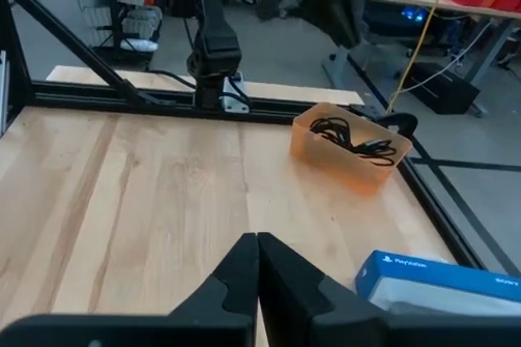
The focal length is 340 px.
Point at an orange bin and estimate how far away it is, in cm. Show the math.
Location: (348, 167)
Edges: (294, 121), (393, 170)
Span in the image = sqrt((393 - 294)**2 + (170 - 121)**2) = 110 px
Actual span ~ 18.4 cm
Depth = focal length * actual span / span in the image = 340 * 18.4 / 110 = 56.9 cm
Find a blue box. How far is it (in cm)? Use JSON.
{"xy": [401, 280], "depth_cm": 36.8}
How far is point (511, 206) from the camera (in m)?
1.880
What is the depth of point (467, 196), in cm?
190.6
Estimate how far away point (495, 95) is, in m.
2.991
